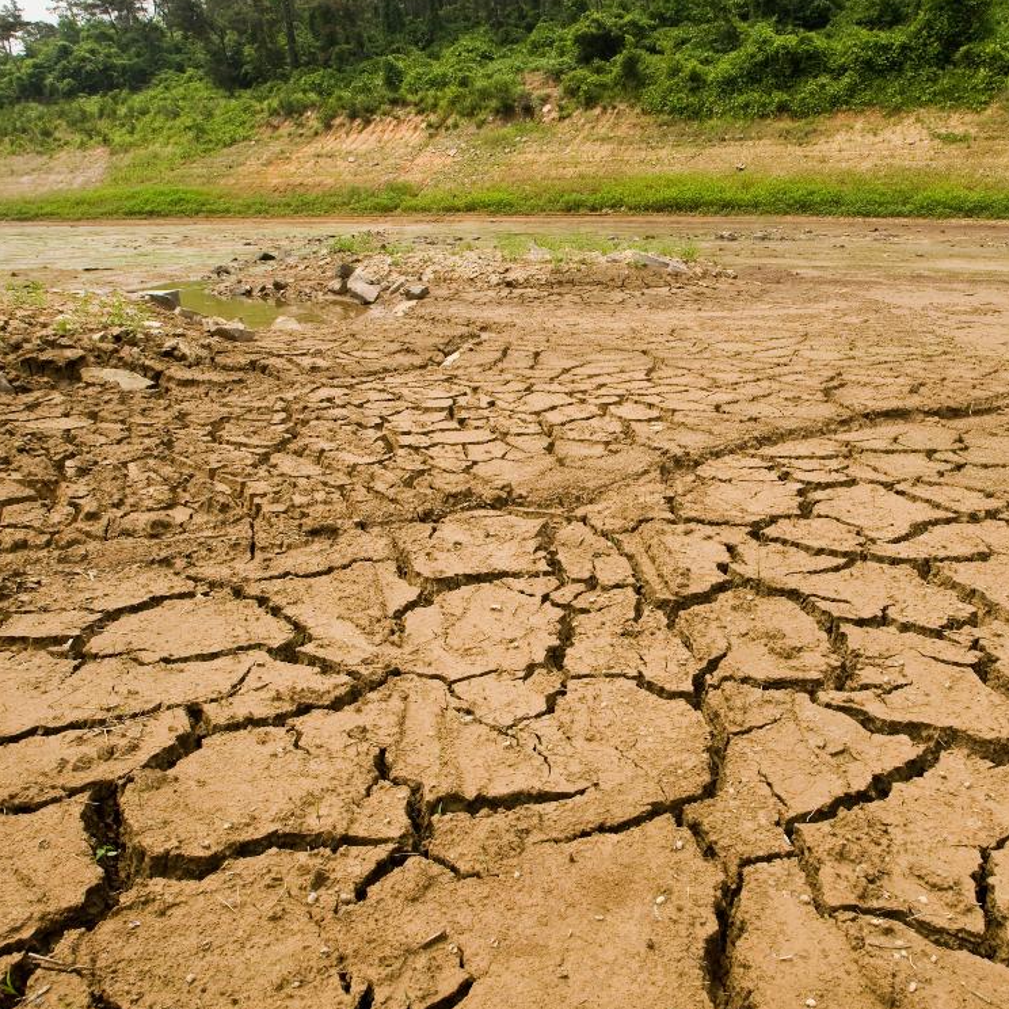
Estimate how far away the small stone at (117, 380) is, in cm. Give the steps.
Endpoints: (80, 371), (153, 385)
Actual size ≈ 39.8 cm
Size in pixels = sqrt((153 - 80)^2 + (385 - 371)^2) = 74 px
Focal length ≈ 840 px
Depth = focal length * actual size / size in pixels = 840 * 39.8 / 74 = 451.8 cm
